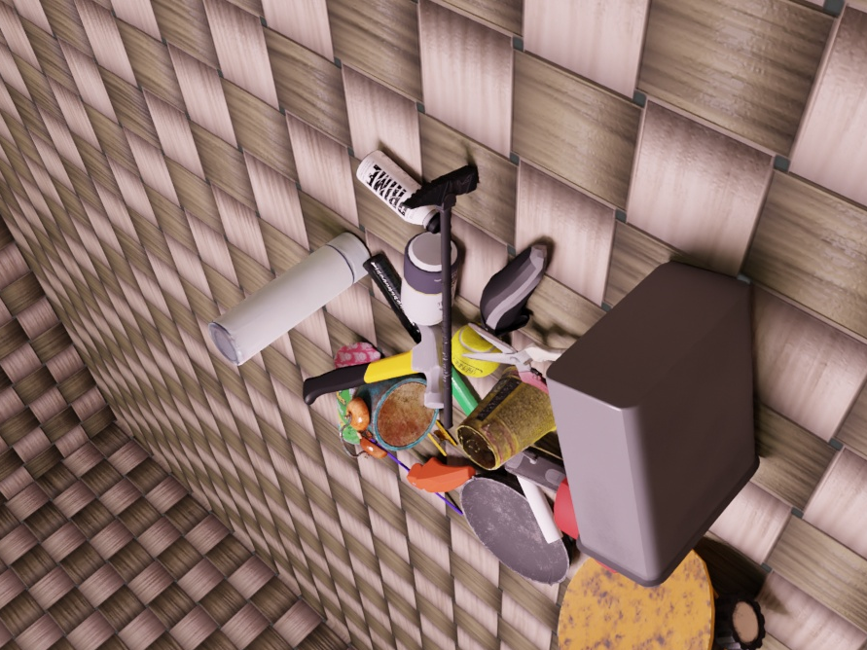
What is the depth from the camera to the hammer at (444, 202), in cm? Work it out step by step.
Edges: (470, 160), (444, 427)
True span across the line of sight ≈ 29.5 cm
Span in the image = √((470 − 444)² + (427 − 160)²) = 268 px
Focal length ≈ 890 px
Depth = focal length × true span ÷ span in the image = 890 × 29.5 ÷ 268 = 98.0 cm
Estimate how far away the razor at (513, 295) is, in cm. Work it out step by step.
Edges: (531, 245), (501, 336)
True span across the line of sight ≈ 10.3 cm
Span in the image = √((531 − 501)² + (336 − 245)²) = 96 px
Depth = focal length × true span ÷ span in the image = 890 × 10.3 ÷ 96 = 95.5 cm
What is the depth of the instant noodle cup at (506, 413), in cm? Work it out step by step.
Edges: (541, 387), (475, 463)
True span across the line of sight ≈ 12.4 cm
Span in the image = √((541 − 475)² + (463 − 387)²) = 101 px
Depth = focal length × true span ÷ span in the image = 890 × 12.4 ÷ 101 = 109.3 cm
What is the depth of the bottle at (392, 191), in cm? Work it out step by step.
Edges: (361, 160), (437, 229)
True span across the line of sight ≈ 11.6 cm
Span in the image = √((437 − 361)² + (229 − 160)²) = 103 px
Depth = focal length × true span ÷ span in the image = 890 × 11.6 ÷ 103 = 100.2 cm
